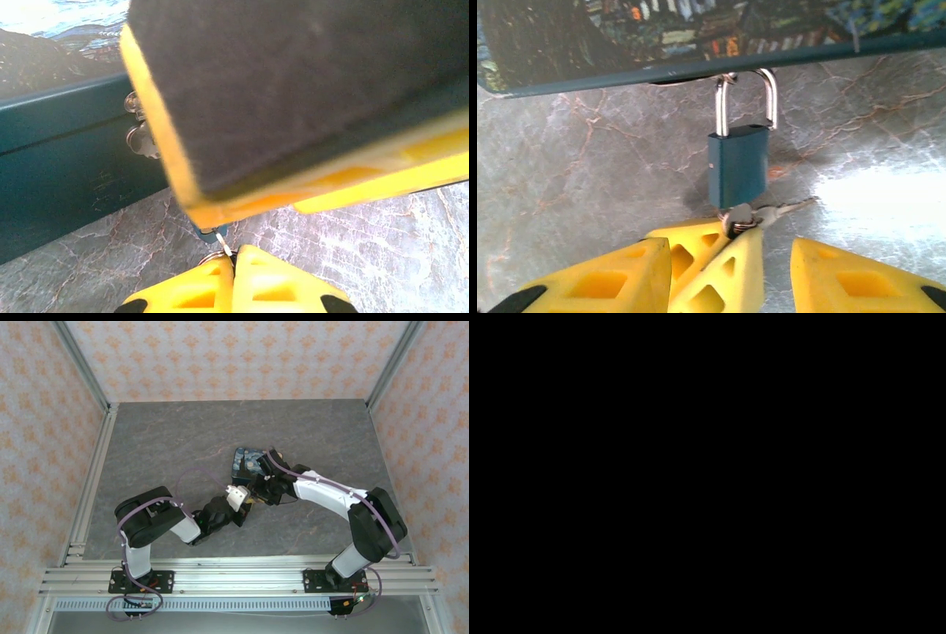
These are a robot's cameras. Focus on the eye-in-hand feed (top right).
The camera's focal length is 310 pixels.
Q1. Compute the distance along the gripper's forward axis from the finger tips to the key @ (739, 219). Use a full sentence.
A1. Only counting the approach direction, the key @ (739, 219) is forward of the fingertip plane by 1.9 centimeters.

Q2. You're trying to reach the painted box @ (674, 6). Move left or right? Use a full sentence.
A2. From the hand's current position, the painted box @ (674, 6) is to the left.

